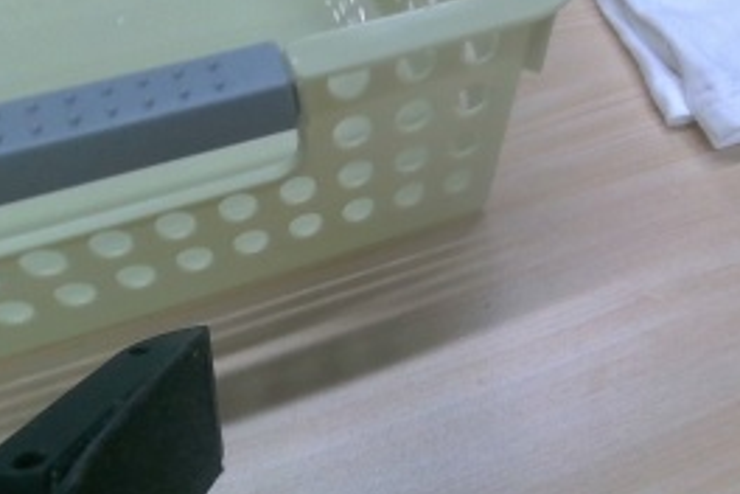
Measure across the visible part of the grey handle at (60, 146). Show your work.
True size ≈ 1.5 cm
Edge pixels: (47, 95), (70, 185)
Size in the image = √((70 - 47)² + (185 - 95)²) = 93 px
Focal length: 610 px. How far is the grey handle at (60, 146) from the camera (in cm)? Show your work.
Distance = focal length × true size / size in the image = 610 × 1.5 / 93 = 9.8 cm
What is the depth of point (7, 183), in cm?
10.2
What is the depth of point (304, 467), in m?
0.158
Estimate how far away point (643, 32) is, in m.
0.229
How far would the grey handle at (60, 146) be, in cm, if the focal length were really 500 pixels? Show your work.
Distance = focal length × true size / size in the image = 500 × 1.5 / 93 = 8.1 cm
